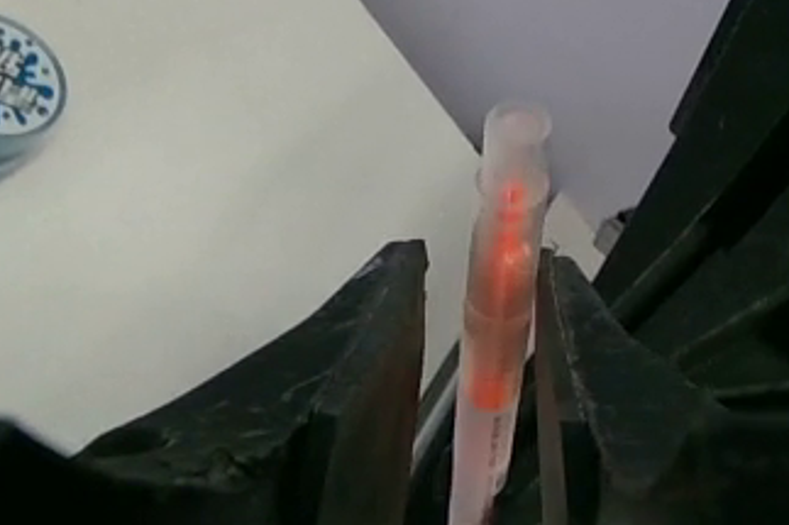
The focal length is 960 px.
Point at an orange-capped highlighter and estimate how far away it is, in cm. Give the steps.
Pixel: (482, 428)
Edge pixels: (459, 368), (522, 375)
Size in the image = √((522 - 459)² + (375 - 368)²) = 63 px
Actual size ≈ 1.1 cm
Depth = focal length · actual size / size in the image = 960 · 1.1 / 63 = 16.8 cm
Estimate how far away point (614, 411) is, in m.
0.083
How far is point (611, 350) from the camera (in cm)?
10.0
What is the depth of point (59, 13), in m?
0.545
